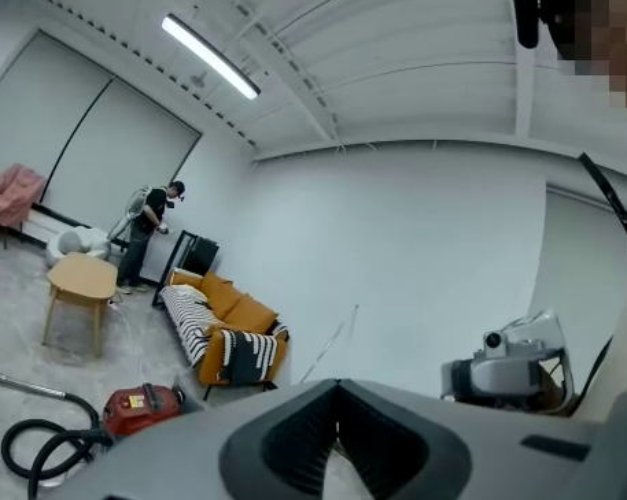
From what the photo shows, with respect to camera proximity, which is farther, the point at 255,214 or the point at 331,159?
the point at 255,214

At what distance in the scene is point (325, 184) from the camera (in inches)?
93.48

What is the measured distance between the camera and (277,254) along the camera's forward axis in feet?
7.745

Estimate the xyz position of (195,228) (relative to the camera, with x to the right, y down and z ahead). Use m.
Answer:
(-1.949, -0.398, 3.265)

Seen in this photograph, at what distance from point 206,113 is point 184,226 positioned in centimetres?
192.1

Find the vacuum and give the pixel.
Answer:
(140, 407)

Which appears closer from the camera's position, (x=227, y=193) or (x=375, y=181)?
(x=375, y=181)

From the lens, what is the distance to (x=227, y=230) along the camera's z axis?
134.21 inches

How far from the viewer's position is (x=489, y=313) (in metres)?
0.998

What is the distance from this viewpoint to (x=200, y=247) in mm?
2864

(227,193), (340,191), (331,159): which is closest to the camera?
(340,191)

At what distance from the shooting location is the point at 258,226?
2.838 meters

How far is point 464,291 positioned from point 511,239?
1.672 feet

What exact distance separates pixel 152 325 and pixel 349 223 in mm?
2313

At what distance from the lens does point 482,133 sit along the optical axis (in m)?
1.286

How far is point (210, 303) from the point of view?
2.208 meters

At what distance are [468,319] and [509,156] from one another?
142.2 centimetres

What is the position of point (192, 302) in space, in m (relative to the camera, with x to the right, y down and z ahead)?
(-1.332, 0.537, 2.080)
